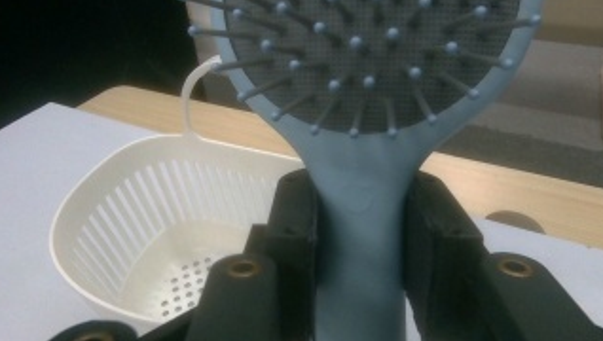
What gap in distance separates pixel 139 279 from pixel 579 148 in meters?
1.568

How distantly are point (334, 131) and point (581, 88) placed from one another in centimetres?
205.1

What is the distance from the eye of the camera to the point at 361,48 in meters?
0.081

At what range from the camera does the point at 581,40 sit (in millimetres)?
1327

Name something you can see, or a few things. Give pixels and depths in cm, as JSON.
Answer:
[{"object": "basket", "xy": [156, 232], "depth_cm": 29.0}, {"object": "brush", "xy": [365, 89], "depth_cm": 8.3}]

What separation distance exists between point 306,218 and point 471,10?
51 millimetres

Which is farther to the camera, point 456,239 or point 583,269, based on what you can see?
point 583,269

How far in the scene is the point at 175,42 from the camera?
4.717 feet

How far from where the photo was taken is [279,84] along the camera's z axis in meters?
0.085

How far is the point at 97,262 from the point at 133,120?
12.33 inches

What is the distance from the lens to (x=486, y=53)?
79 mm

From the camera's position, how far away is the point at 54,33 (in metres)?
1.129

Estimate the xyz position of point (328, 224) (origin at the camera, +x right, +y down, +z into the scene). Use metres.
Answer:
(0.006, 0.012, 0.090)

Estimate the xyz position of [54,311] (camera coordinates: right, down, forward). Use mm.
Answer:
(-173, 99, 293)

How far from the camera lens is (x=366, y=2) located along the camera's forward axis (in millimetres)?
78

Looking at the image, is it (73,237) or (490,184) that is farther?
(490,184)

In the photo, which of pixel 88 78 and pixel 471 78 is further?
pixel 88 78

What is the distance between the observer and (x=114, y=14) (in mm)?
1261
